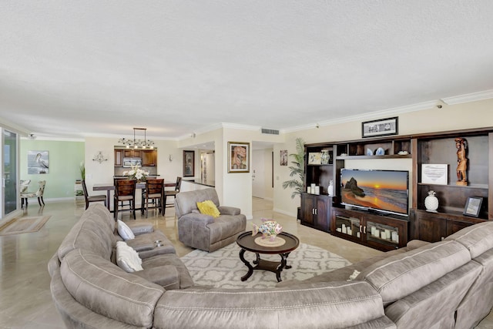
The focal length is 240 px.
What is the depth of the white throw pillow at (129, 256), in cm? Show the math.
Endpoints: (126, 242), (126, 271)
True size ≈ 26.0 cm
Size in pixels = 271 - 242 = 29 px
Distance = focal length × true size / size in pixels = 240 × 26.0 / 29 = 215.2 cm
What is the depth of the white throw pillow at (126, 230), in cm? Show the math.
Endpoints: (117, 220), (132, 239)
True size ≈ 32.0 cm
Size in pixels = √((132 - 117)² + (239 - 220)²) = 24 px
Distance = focal length × true size / size in pixels = 240 × 32.0 / 24 = 320.0 cm
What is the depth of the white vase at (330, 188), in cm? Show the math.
Endpoints: (330, 180), (330, 196)
True size ≈ 37.2 cm
Size in pixels = 196 - 180 = 16 px
Distance = focal length × true size / size in pixels = 240 × 37.2 / 16 = 558.0 cm
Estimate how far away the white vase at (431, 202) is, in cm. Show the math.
Endpoints: (431, 190), (431, 212)
True size ≈ 33.9 cm
Size in pixels = 212 - 190 = 22 px
Distance = focal length × true size / size in pixels = 240 × 33.9 / 22 = 369.8 cm
